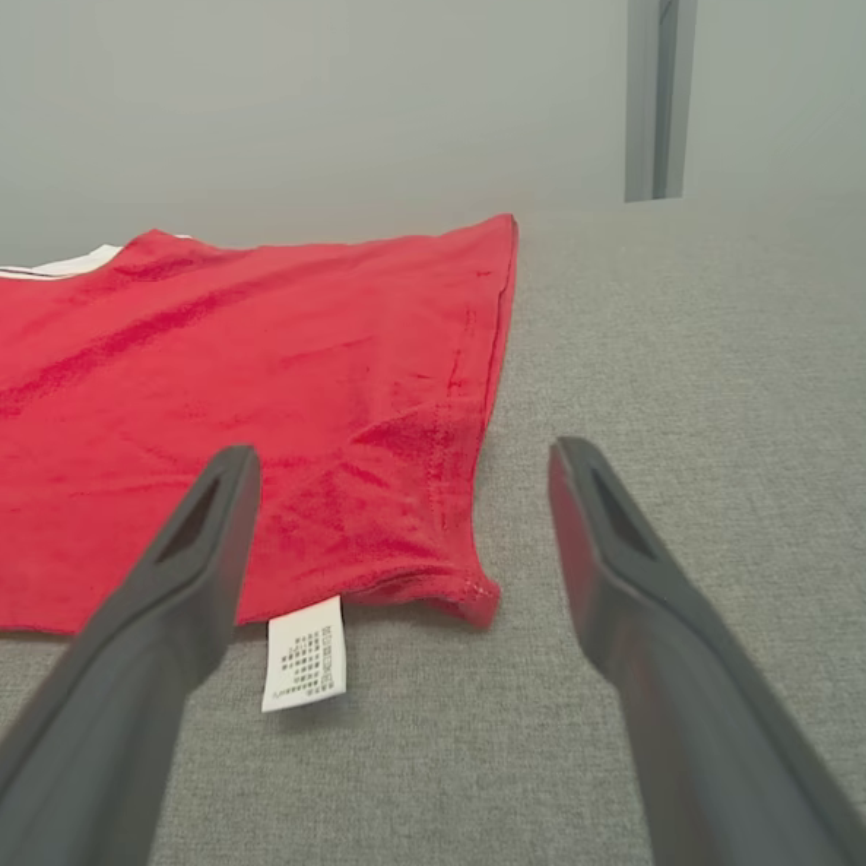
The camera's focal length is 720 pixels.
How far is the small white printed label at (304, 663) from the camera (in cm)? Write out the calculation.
Real size ~ 2.8 cm
Edge pixels: (304, 609), (304, 703)
Size in pixels = 703 - 609 = 94 px
Depth = focal length * real size / size in pixels = 720 * 2.8 / 94 = 21.4 cm
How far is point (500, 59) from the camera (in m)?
0.765
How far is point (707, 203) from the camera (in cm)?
50.1
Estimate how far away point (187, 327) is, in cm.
40.0
